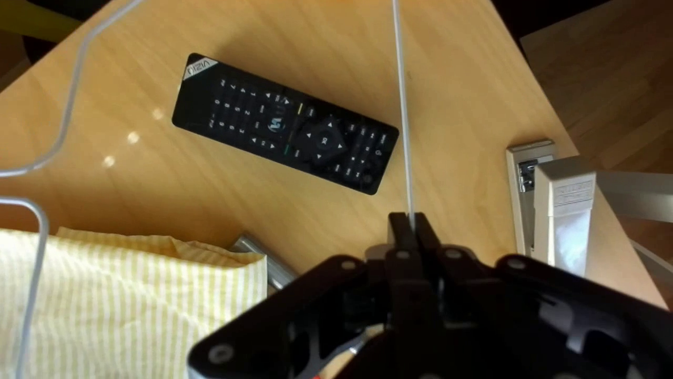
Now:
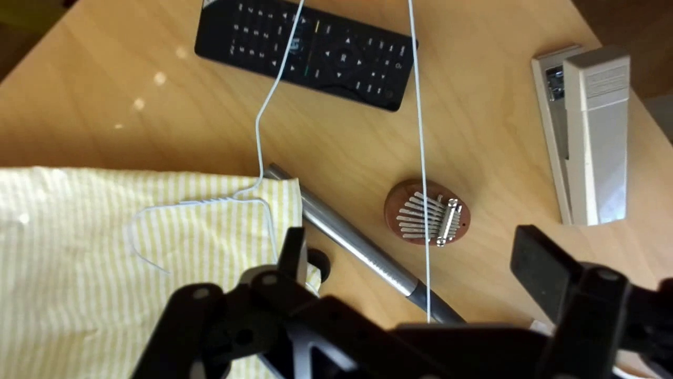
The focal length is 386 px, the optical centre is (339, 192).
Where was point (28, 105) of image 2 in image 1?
out of view
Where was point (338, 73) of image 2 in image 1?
[318, 155]
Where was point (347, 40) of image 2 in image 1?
[329, 124]
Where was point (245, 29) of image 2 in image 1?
[226, 105]
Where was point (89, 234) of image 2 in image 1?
[45, 296]
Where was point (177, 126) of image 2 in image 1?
[148, 187]
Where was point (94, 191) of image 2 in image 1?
[52, 255]
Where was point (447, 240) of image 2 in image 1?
hidden
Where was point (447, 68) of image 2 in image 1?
[425, 152]
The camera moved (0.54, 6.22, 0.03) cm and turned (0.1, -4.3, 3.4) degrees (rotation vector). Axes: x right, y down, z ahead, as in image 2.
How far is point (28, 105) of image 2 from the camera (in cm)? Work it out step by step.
Match in image 1: out of view, so can't triangulate
Depth by eye ≈ 34.0 cm
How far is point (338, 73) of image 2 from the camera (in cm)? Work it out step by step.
Match in image 1: (318, 155)
Lens distortion: small
Corrected for the turn = (318, 155) rotated by (-0.1, 4.3, -3.4) degrees = (345, 156)
Disparity in y = 156 - 73 = 83 px
Pixels from centre = 156 - 192 = -36 px
Depth = (focal length × move down - pixels from centre × move ahead) / disparity = (386 × 6.22 - (-36) × 0.03) / 83 = (2400.92 - (-1.08)) / 83 = 2402 / 83 = 28.9 cm
